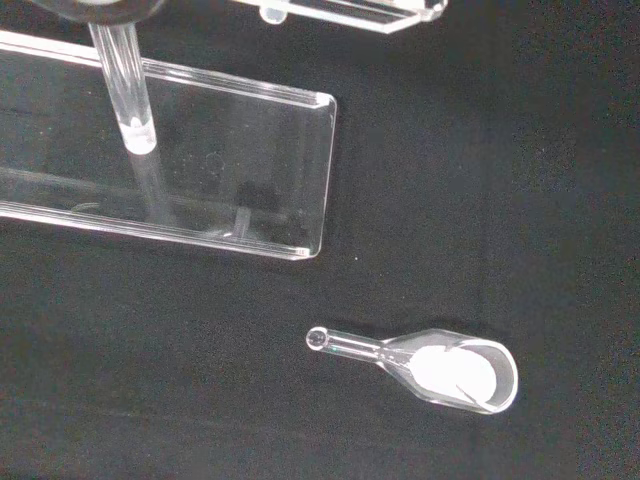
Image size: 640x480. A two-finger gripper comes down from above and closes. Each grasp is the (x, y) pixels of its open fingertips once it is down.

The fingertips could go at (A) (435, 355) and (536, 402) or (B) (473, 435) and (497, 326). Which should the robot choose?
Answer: B

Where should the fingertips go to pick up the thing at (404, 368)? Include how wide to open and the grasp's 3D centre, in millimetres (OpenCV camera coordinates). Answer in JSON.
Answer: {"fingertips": [[468, 439], [484, 317]], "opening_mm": 62, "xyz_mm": [78, 69, 312]}

